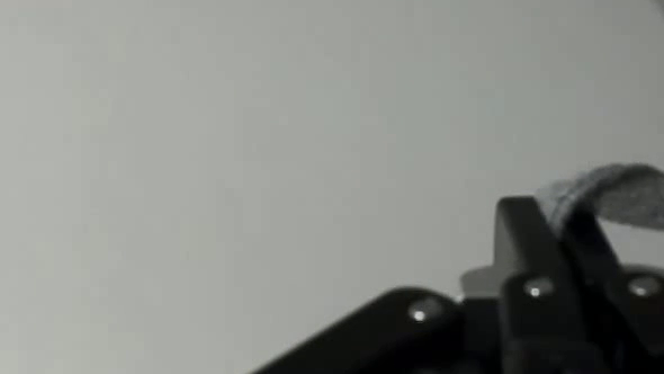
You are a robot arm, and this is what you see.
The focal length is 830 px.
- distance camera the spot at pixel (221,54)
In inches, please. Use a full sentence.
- Seen from the camera, the spot at pixel (221,54) lies at a depth of 28.9 inches.
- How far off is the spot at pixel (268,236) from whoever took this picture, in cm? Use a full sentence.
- In camera coordinates, the spot at pixel (268,236) has a depth of 75.2 centimeters.
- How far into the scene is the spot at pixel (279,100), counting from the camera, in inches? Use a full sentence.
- Looking through the camera, the spot at pixel (279,100) is about 29.4 inches away.
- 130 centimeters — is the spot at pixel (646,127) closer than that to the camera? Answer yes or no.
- Yes
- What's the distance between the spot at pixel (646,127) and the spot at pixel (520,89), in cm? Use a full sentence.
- The distance of the spot at pixel (646,127) from the spot at pixel (520,89) is about 14.8 centimeters.
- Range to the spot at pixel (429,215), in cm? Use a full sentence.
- Seen from the camera, the spot at pixel (429,215) lies at a depth of 78.5 centimeters.
